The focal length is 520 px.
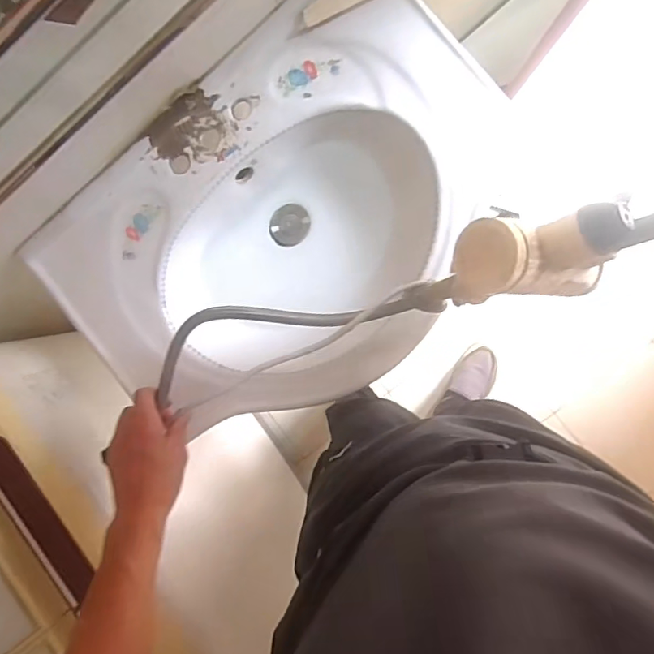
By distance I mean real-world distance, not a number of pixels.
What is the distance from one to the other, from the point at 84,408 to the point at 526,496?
1.989 ft

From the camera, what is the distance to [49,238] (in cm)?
65.3

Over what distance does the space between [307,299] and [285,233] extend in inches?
4.34

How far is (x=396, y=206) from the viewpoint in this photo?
71.0 centimetres

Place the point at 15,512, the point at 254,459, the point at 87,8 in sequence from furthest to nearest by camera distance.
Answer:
1. the point at 254,459
2. the point at 15,512
3. the point at 87,8

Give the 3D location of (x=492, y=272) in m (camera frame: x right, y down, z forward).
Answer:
(0.135, -0.046, 0.430)

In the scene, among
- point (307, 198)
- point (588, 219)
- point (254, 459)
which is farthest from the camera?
point (254, 459)

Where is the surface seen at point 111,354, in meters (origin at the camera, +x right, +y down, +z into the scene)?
(-0.296, 0.037, 0.694)

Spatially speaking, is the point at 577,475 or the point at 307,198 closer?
the point at 577,475

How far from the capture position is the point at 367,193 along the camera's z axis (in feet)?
2.37

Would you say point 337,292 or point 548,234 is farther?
point 337,292

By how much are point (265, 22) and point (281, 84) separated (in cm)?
7.9

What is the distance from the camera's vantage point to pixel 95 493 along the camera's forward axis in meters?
0.67

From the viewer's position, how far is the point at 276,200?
75.8cm

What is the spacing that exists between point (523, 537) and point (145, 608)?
331 mm

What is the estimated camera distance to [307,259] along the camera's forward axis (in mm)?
792

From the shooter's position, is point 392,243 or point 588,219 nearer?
point 588,219

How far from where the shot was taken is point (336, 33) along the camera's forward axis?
62.2 centimetres

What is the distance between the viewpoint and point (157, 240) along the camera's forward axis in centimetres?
68.0

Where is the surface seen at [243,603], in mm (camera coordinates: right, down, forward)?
(-128, 414, 802)

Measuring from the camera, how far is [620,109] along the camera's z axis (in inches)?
69.93

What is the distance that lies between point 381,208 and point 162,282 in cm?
32.1

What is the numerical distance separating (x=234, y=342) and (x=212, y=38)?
0.39 metres
